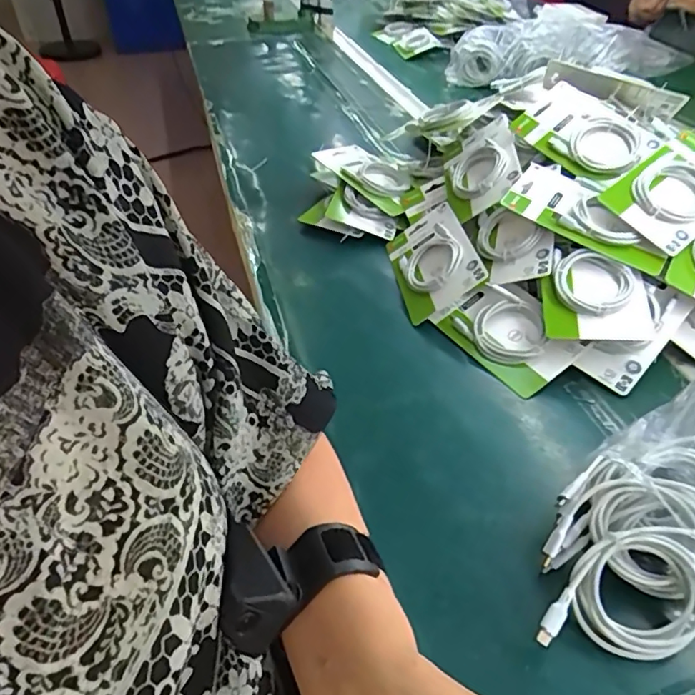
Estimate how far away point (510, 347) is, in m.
0.59
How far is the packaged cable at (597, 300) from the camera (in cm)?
57.7
